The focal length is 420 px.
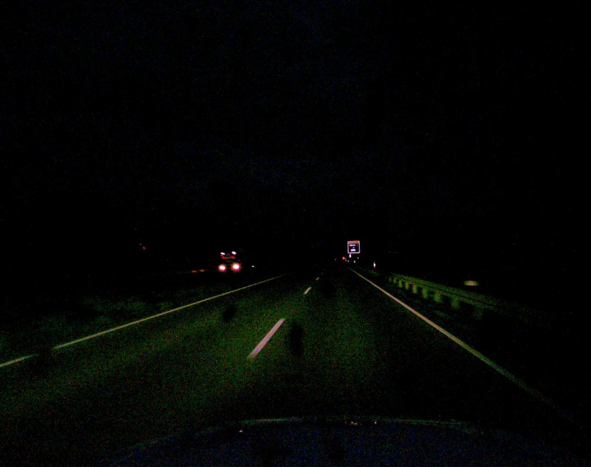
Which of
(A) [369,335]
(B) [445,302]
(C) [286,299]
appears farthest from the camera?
(C) [286,299]

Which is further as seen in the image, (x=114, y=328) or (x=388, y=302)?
(x=388, y=302)

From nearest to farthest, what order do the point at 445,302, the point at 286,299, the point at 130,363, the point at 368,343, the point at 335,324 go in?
the point at 130,363 → the point at 368,343 → the point at 335,324 → the point at 445,302 → the point at 286,299

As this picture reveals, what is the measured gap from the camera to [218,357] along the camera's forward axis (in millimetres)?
6625

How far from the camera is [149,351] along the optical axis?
7.25 metres

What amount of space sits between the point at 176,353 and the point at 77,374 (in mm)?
1538

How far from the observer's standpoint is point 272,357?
6651 mm

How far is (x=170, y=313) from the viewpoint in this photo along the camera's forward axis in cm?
1225

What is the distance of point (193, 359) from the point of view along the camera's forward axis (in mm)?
6555

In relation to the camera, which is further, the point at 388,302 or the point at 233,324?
the point at 388,302

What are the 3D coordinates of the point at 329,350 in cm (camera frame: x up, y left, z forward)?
(-193, -57, 684)

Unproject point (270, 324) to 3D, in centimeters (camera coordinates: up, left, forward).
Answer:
(-214, 58, 997)

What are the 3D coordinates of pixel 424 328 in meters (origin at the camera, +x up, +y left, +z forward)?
(-2.01, -2.73, 8.60)

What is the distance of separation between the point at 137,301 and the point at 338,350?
8834 millimetres

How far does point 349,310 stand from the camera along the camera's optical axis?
1215 cm

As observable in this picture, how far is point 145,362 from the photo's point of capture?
6427mm

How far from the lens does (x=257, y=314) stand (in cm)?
1180

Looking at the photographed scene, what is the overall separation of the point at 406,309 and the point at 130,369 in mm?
8083

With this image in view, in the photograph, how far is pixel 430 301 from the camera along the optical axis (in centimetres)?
1458

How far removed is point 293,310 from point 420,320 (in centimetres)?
409

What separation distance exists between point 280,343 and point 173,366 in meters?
2.18

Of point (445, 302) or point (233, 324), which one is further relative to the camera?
point (445, 302)

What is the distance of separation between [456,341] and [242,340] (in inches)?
155
